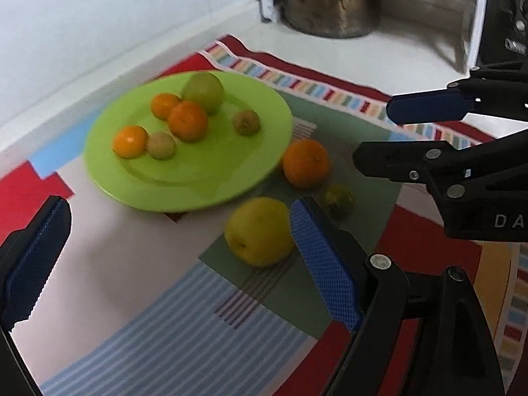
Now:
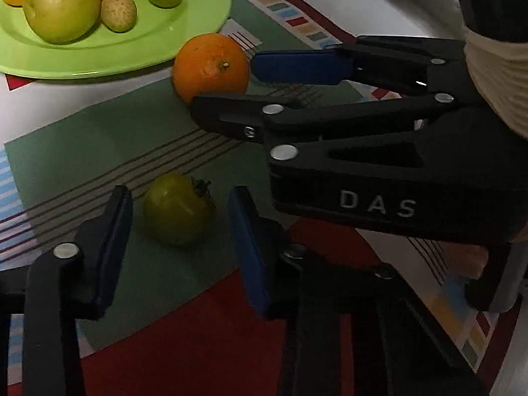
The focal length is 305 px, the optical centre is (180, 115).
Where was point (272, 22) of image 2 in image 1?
[313, 104]
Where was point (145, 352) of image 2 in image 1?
[343, 325]
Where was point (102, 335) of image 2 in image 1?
[318, 329]
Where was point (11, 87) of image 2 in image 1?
[175, 220]
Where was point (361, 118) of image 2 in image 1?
moved
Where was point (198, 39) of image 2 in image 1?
[294, 148]
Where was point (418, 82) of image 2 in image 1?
moved
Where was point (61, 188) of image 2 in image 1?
[254, 266]
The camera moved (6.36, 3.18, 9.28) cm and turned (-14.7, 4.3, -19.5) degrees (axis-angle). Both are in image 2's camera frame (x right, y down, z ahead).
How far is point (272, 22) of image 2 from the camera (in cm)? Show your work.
In image 1: (313, 104)
Lens distortion: too large to triangulate
Depth ≈ 24.8 cm
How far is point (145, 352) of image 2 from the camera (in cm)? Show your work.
In image 1: (343, 325)
Lens distortion: too large to triangulate
Depth ≈ 9.1 cm
